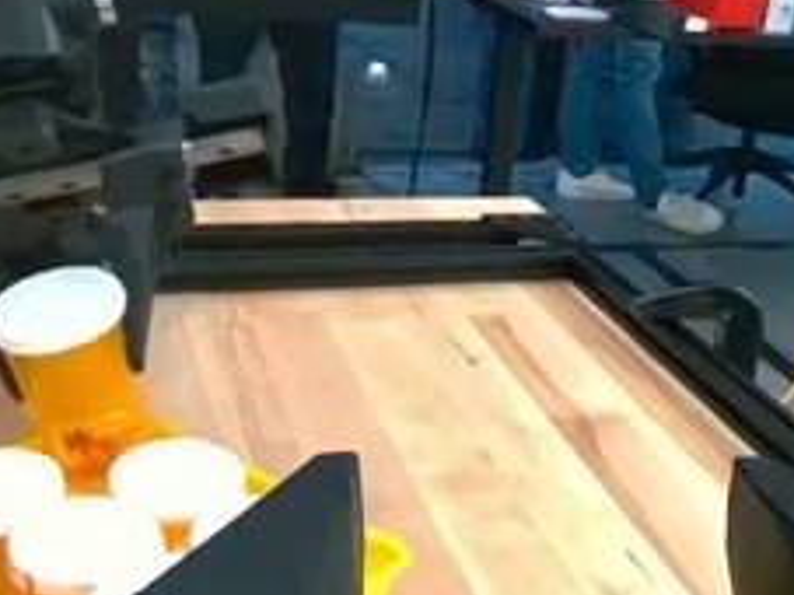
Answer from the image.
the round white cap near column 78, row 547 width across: 4.3cm.
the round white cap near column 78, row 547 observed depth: 34.3cm.
